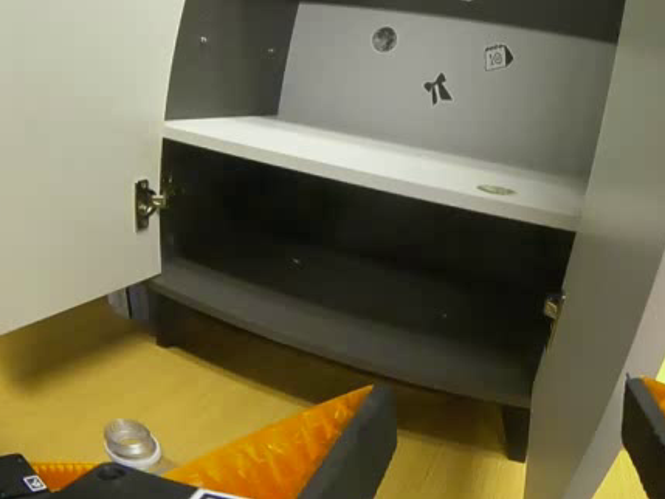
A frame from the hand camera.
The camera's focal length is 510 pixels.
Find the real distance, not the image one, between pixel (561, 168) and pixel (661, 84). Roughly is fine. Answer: 44 cm
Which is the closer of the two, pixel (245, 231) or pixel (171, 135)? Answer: pixel (171, 135)
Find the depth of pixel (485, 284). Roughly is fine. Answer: 74 cm
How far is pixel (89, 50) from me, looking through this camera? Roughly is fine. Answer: 40 cm
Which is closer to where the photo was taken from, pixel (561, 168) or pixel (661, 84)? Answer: pixel (661, 84)
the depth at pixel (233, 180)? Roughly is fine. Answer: 73 cm
